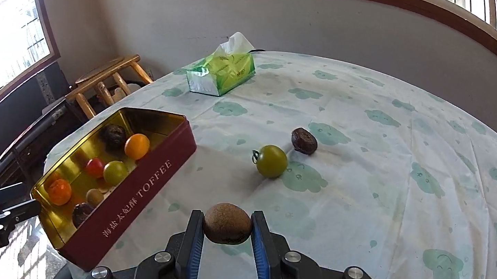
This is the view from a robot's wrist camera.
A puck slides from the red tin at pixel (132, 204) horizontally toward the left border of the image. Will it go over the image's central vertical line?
no
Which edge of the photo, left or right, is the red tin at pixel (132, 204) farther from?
right
